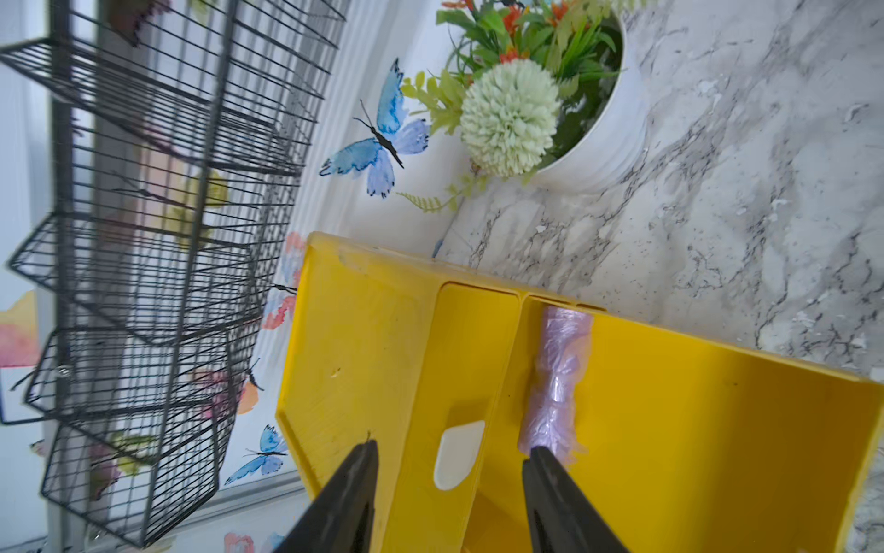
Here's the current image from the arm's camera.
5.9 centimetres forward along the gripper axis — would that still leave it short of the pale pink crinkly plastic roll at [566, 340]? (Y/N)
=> Y
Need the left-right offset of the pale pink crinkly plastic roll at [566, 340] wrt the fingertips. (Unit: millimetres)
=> right 86 millimetres
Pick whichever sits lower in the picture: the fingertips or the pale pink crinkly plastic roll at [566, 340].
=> the fingertips
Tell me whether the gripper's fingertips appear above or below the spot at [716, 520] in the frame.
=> above
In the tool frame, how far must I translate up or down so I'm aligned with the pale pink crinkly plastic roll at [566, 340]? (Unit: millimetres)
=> down 48 millimetres
